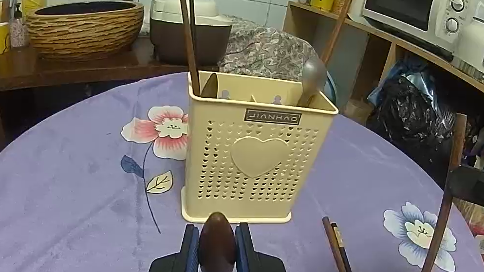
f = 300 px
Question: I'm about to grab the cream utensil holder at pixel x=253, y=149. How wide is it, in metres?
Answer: Around 0.130m.

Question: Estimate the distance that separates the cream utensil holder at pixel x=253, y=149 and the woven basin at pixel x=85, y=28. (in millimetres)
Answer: Around 640mm.

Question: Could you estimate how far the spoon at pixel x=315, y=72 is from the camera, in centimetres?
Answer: Around 29.3cm.

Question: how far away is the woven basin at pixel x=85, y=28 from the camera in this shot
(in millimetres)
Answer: Around 679mm.

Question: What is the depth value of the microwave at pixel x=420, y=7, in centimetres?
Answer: Around 72.4cm.

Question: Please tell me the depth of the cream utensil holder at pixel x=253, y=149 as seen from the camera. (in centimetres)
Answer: Around 28.2cm.

